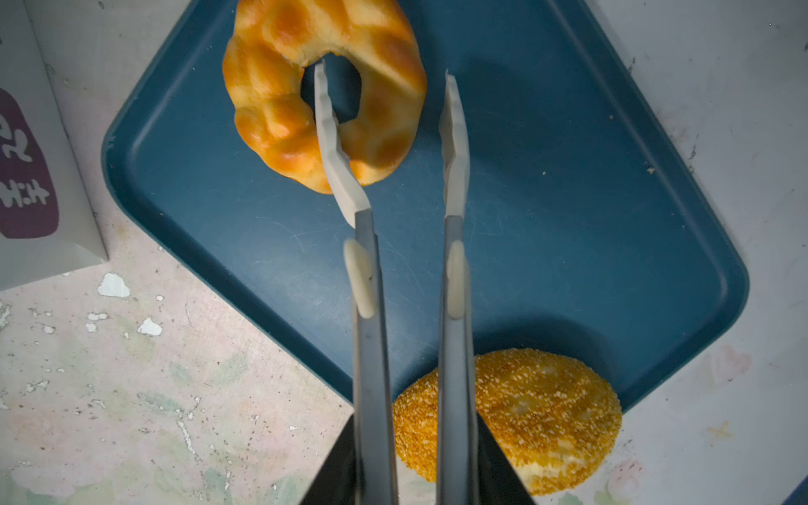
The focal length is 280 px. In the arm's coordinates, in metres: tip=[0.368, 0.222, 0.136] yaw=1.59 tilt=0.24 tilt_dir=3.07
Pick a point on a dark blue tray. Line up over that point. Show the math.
Dark blue tray: at (610, 279)
Spot straight below the gripper: (404, 300)
Error right in the image ≈ 0.149 m
Error up in the image ≈ 0.013 m
Image right, in the arm's axes = (cos(yaw), sin(yaw)) = (cos(1.59), sin(1.59)) = (-0.019, 1.000)
Image up, in the arm's axes = (-sin(yaw), cos(yaw)) = (-1.000, -0.019)
Move = error right × image right + error up × image up = 0.149 × (-0.019, 1.000) + 0.013 × (-1.000, -0.019) = (-0.016, 0.149) m
New position = tip + move = (0.368, 0.222) + (-0.016, 0.149) = (0.352, 0.371) m
Distance to move = √((-0.016)² + 0.149²) = 0.150 m
Lined up before the move (within 0.02 m)? 0.150 ≥ 0.02, so no
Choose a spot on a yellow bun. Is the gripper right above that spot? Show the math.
Yellow bun: at (548, 407)
Spot straight below the gripper: (404, 300)
Error right in the image ≈ 0.085 m
Error up in the image ≈ -0.047 m
Image right, in the arm's axes = (cos(yaw), sin(yaw)) = (cos(1.59), sin(1.59)) = (-0.019, 1.000)
Image up, in the arm's axes = (-sin(yaw), cos(yaw)) = (-1.000, -0.019)
Move = error right × image right + error up × image up = 0.085 × (-0.019, 1.000) + (-0.047) × (-1.000, -0.019) = (0.045, 0.086) m
New position = tip + move = (0.368, 0.222) + (0.045, 0.086) = (0.413, 0.308) m
Distance to move = √(0.045² + 0.086²) = 0.097 m
Lined up (within 0.02 m)? 0.097 ≥ 0.02, so no
